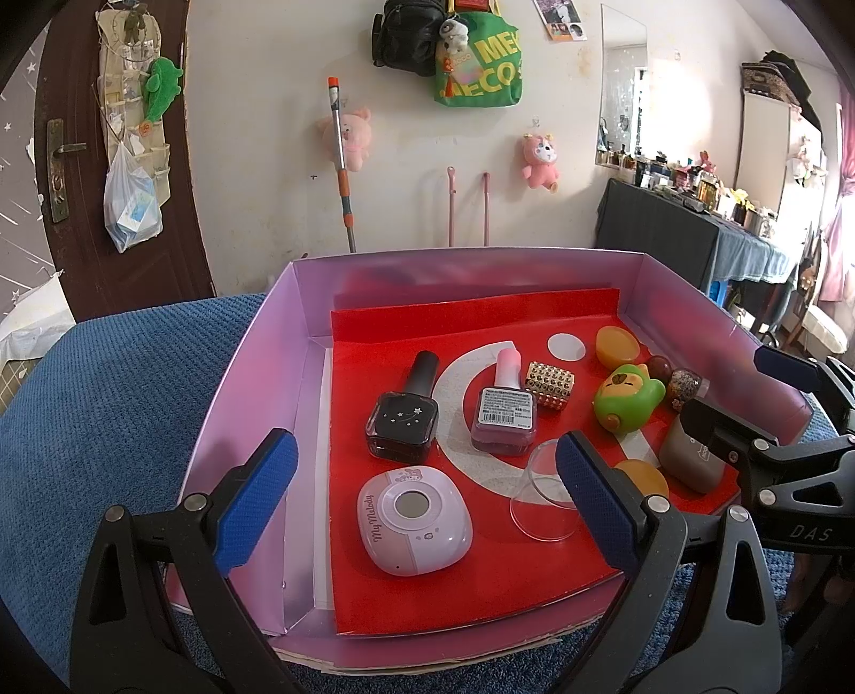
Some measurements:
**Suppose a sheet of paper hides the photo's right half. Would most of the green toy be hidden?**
Yes.

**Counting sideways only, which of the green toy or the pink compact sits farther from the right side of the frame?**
The pink compact.

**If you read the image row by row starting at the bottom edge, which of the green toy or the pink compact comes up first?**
The pink compact.

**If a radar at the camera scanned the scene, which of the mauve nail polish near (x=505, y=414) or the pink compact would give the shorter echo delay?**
The pink compact.

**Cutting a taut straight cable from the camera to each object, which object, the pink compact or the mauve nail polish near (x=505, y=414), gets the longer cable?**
The mauve nail polish.

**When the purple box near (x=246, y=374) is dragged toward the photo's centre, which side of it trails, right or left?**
Left.

